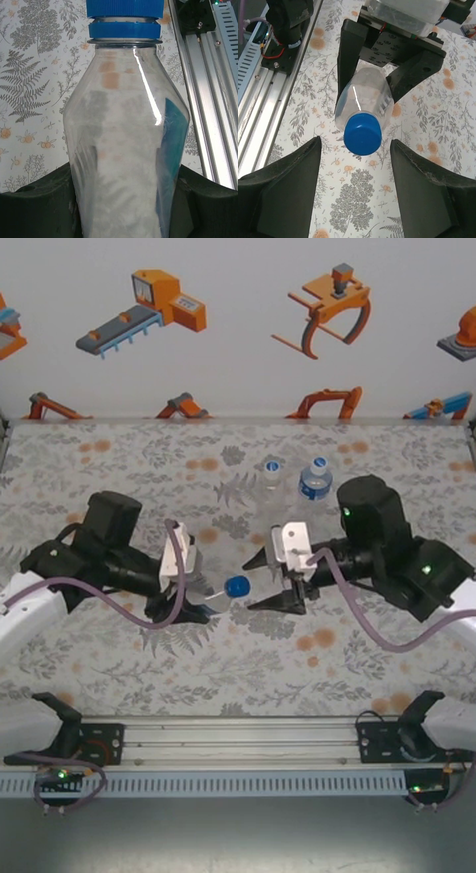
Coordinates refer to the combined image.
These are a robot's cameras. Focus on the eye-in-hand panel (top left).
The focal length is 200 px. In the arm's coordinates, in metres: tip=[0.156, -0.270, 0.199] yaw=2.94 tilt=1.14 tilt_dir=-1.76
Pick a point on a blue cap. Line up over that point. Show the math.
Blue cap: at (123, 10)
Going straight down, the gripper lands at: (126, 151)
Offset right in the image ≈ 0.003 m
Offset up in the image ≈ 0.033 m
Image right, in the arm's axes = (cos(yaw), sin(yaw)) = (cos(2.94), sin(2.94)) = (-0.980, 0.200)
Image up, in the arm's axes = (-sin(yaw), cos(yaw)) = (-0.200, -0.980)
Move = offset right × image right + offset up × image up = 0.003 × (-0.980, 0.200) + 0.033 × (-0.200, -0.980) = (-0.010, -0.032) m
Target = tip + move = (0.156, -0.270) + (-0.010, -0.032) = (0.146, -0.302) m
Length of the move = √((-0.010)² + (-0.032)²) = 0.034 m
Lined up to begin with (within 0.02 m)? 0.034 ≥ 0.02, so no
